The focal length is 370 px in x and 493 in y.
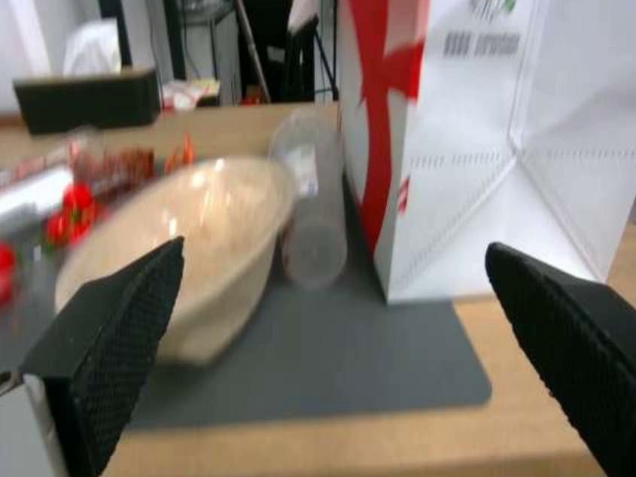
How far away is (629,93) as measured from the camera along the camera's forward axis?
0.879 ft

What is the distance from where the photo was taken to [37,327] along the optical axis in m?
0.304

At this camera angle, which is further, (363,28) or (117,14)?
(117,14)

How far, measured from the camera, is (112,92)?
660mm

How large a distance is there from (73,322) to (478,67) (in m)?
0.256

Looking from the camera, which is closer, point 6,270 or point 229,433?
point 229,433

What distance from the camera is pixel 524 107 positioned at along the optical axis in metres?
0.265

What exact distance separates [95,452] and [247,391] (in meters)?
0.190

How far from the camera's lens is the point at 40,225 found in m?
0.385

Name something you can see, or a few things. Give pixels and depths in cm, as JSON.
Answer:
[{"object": "bowl", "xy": [196, 247], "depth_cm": 33.1}, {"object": "bag", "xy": [482, 113], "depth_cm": 26.0}]

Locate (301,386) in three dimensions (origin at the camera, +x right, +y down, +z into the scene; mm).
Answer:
(-13, 79, 259)

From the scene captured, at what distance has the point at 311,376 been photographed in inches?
10.43

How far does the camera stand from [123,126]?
686 mm

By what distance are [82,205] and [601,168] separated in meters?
0.487

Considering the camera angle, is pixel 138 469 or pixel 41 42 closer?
pixel 138 469

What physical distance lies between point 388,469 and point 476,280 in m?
0.153

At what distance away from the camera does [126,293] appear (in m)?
0.086

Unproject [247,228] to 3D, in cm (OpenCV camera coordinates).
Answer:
(-6.8, -0.7, 33.9)
